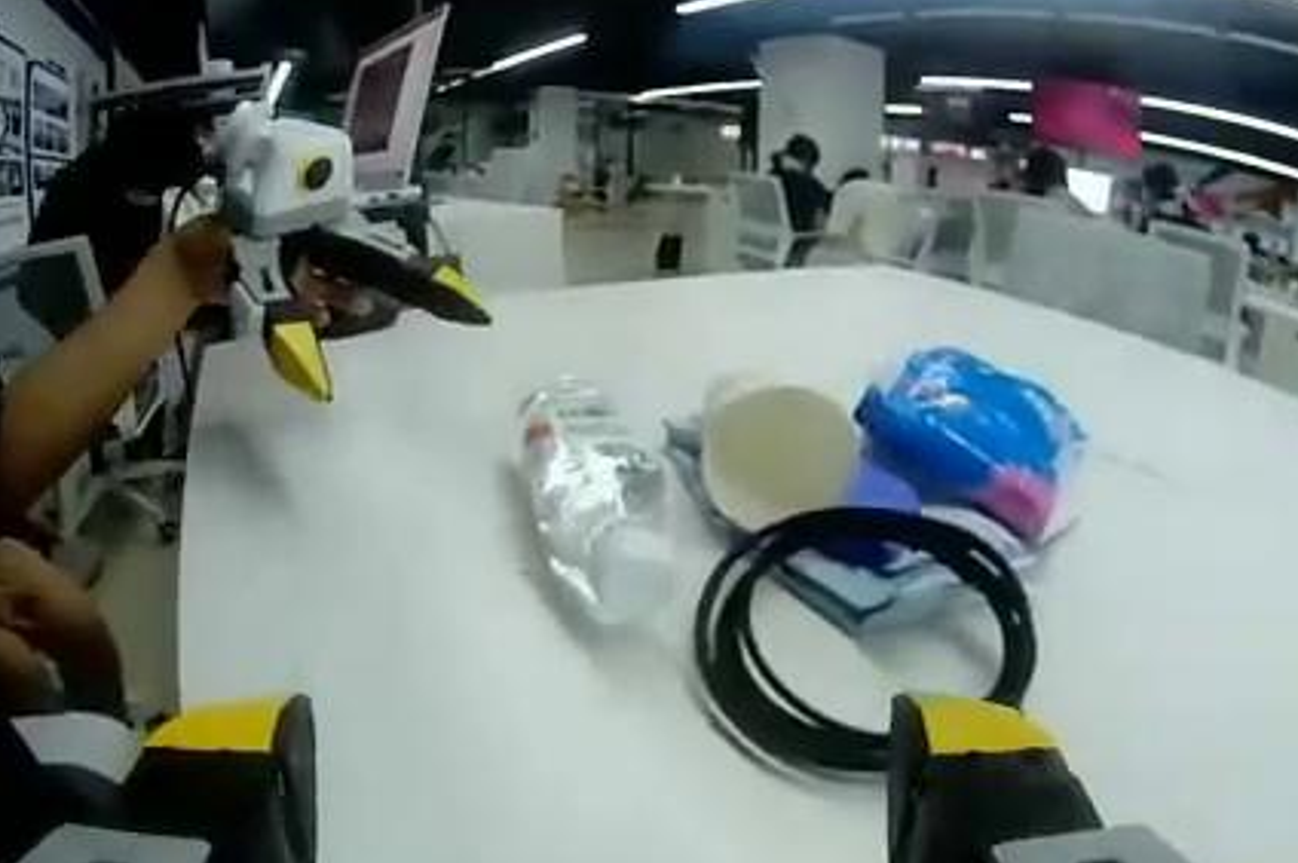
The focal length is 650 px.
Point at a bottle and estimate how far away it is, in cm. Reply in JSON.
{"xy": [595, 481], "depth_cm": 25.5}
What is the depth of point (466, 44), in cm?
475.7
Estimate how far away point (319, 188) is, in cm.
35.6
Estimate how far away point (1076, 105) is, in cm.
223.2
